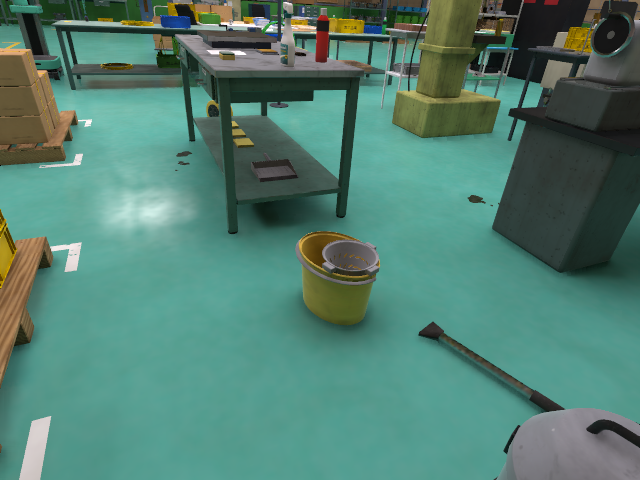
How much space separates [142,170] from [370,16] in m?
16.681

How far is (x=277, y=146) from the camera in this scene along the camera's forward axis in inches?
114.40

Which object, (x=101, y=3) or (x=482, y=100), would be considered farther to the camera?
(x=101, y=3)

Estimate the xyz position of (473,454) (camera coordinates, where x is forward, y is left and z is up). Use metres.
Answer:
(1.167, -0.458, -0.640)

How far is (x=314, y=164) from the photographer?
2.625m

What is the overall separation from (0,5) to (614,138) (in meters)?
16.782

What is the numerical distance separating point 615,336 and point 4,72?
12.520 feet

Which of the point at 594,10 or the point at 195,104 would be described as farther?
the point at 594,10

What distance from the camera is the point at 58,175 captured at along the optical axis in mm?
2719

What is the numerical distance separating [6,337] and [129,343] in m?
0.371

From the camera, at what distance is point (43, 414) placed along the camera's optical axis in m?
1.198

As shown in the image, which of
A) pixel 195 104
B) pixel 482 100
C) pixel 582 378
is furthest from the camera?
pixel 195 104

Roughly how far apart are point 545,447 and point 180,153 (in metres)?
3.146

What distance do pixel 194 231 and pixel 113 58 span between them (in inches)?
281.38

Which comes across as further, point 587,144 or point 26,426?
point 587,144

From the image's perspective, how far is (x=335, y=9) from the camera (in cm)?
1629.4

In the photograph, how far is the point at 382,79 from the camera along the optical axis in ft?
23.640

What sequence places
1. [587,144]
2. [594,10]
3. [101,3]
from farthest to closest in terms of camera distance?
[594,10] → [101,3] → [587,144]

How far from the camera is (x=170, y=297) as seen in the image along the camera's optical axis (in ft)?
5.556

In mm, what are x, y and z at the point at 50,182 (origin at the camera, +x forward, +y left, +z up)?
(2615, 1800, 384)

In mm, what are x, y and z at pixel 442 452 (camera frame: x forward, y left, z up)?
(1167, -365, -634)

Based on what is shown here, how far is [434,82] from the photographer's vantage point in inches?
154.66

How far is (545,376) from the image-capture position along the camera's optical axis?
1438 millimetres
